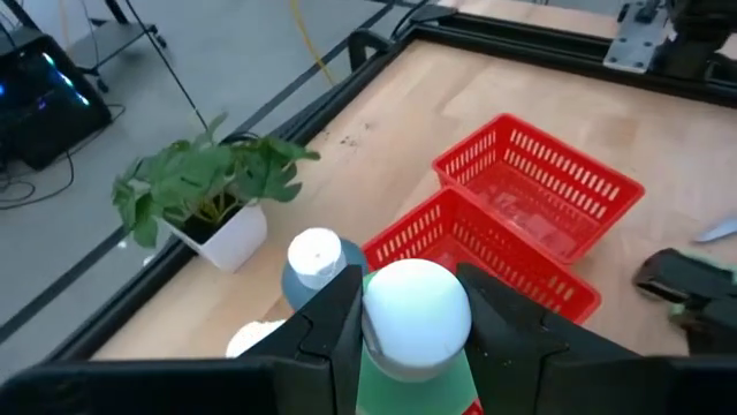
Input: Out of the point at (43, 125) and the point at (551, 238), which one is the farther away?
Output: the point at (43, 125)
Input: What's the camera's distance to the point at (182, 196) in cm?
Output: 27.6 centimetres
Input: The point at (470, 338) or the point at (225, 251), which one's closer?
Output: the point at (470, 338)
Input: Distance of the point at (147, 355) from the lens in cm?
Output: 33.4 centimetres
